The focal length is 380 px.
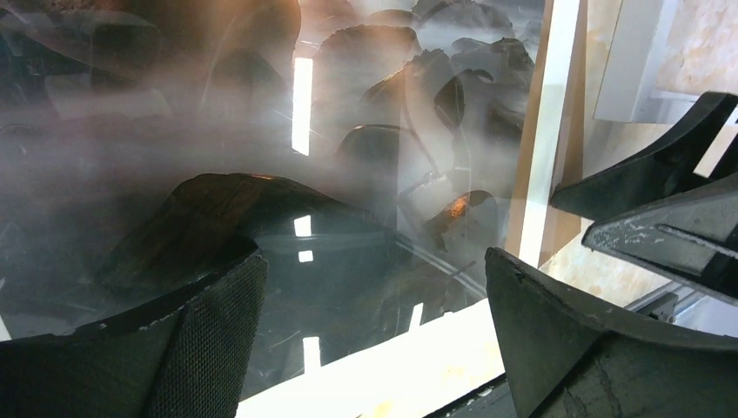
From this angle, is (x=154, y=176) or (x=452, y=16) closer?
(x=154, y=176)

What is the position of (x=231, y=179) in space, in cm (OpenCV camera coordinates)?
(-5.2, -1.1, 13.6)

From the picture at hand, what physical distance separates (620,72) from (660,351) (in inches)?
10.34

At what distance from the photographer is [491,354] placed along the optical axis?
0.288m

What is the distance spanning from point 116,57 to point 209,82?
1.01 inches

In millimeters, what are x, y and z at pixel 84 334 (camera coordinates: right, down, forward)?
(-52, 22, 66)

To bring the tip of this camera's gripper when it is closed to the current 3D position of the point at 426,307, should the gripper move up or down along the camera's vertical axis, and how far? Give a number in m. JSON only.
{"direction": "down", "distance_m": 0.039}

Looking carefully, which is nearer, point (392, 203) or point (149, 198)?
point (149, 198)

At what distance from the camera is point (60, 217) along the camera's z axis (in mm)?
112

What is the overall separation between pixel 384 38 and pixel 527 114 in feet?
0.361

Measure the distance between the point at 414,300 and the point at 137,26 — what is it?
17.5 centimetres

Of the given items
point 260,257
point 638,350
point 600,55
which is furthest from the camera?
point 600,55

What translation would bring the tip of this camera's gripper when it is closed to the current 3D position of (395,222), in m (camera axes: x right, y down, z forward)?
(0.010, -0.013, 0.038)

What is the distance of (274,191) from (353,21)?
72 mm

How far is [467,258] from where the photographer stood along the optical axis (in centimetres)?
23.0

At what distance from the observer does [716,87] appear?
0.382m

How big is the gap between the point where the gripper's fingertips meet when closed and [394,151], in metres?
0.053

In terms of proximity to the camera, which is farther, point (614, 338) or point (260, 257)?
point (260, 257)

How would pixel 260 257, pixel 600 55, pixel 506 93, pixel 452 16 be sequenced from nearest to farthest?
pixel 260 257 < pixel 452 16 < pixel 506 93 < pixel 600 55

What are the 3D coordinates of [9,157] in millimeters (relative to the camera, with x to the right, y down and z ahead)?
(-100, -14, 102)

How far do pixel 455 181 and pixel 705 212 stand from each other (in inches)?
4.91

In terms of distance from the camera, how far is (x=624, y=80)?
256 mm

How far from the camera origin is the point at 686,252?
7.72 inches

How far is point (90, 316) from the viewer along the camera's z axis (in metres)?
0.124

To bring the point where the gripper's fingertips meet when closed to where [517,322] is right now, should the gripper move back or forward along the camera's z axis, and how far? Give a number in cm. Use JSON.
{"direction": "back", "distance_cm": 3.5}

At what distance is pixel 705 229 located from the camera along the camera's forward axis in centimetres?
18.9

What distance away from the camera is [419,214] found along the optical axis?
7.69 inches
